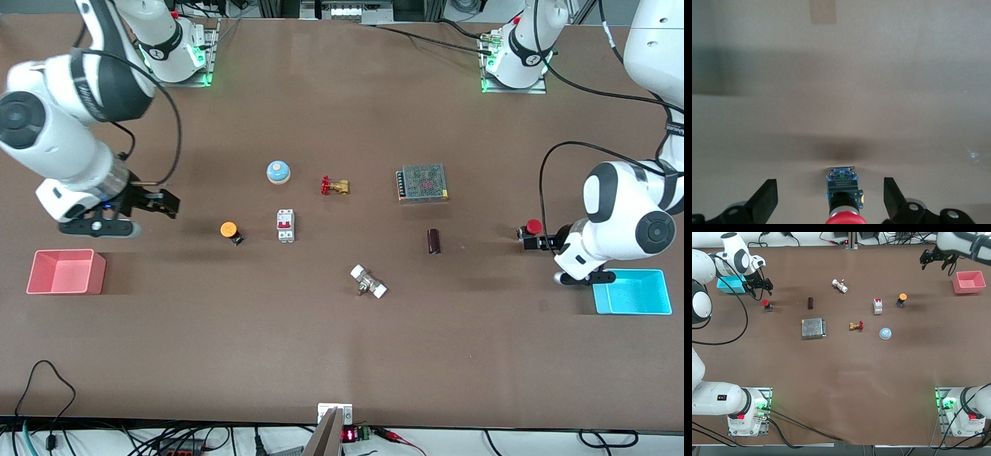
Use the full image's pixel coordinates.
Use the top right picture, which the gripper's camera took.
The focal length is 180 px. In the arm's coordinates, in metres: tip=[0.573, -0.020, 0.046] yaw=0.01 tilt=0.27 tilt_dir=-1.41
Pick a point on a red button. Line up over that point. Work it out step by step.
Red button: pixel (843, 189)
Going straight down, the gripper lands at: (832, 150)
Error right in the picture ≈ 0.011 m
Error up in the picture ≈ -0.025 m
Picture right, in the arm's axes = (cos(yaw), sin(yaw)) = (cos(0.01), sin(0.01)) = (1.000, 0.010)
Picture up, in the arm's axes = (-sin(yaw), cos(yaw)) = (-0.010, 1.000)
Move = error right × picture right + error up × picture up = 0.011 × (1.000, 0.010) + (-0.025) × (-0.010, 1.000) = (0.011, -0.025) m
Target = tip + move = (0.573, -0.020) + (0.011, -0.025) = (0.584, -0.045) m
Distance to move = √(0.011² + (-0.025)²) = 0.027 m
Lined up before moving (within 0.02 m)? 0.027 ≥ 0.02, so no
